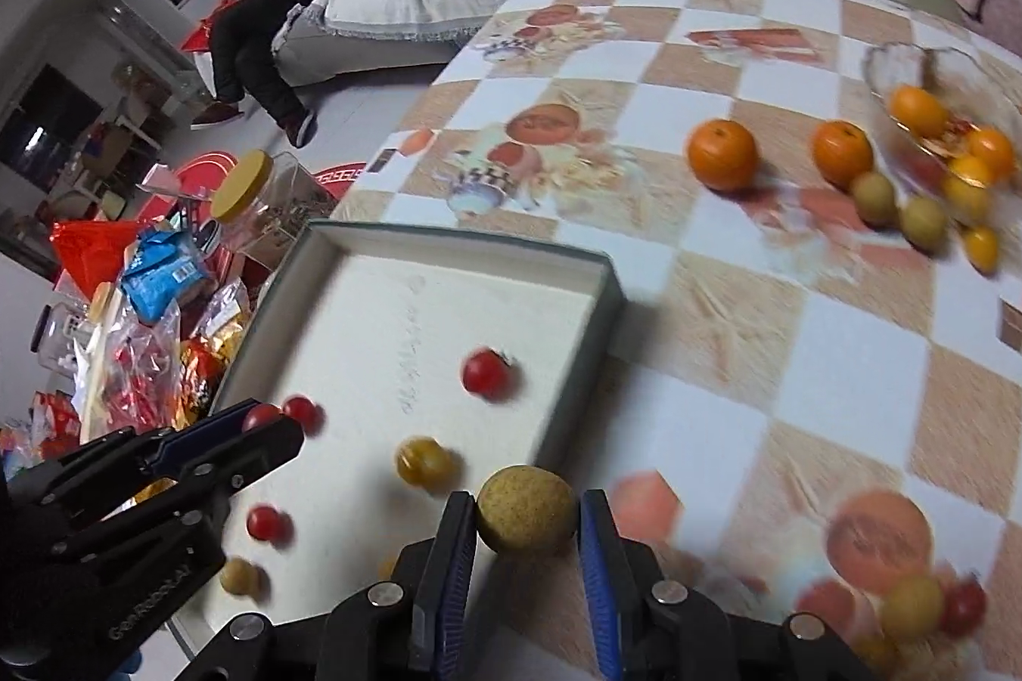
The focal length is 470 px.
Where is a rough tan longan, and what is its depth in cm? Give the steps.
Position in the image: (526, 510)
Edges: (476, 510), (577, 510)
Span in the image = 577 - 476 = 101 px
Physical span ≈ 2.6 cm
Depth = focal length × physical span / span in the image = 470 × 2.6 / 101 = 12.1 cm
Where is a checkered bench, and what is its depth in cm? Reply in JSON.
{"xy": [801, 342], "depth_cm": 17.4}
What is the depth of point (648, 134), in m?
0.238
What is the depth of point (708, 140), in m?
0.189
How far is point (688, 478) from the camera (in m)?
0.176
